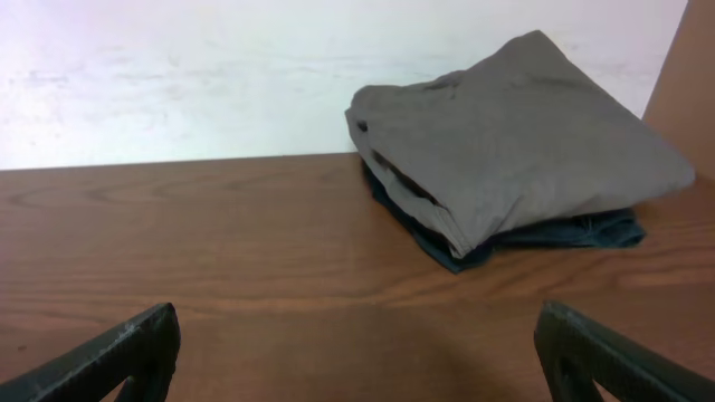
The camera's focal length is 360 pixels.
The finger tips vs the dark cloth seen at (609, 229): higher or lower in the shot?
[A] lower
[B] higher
A
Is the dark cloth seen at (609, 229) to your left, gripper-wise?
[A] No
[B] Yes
A
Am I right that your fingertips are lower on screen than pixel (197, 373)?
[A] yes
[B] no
B
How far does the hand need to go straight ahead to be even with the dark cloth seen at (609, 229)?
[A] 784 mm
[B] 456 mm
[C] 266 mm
C
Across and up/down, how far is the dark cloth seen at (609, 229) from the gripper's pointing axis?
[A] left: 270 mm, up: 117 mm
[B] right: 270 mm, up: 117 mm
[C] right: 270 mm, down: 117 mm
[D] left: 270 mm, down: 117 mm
C
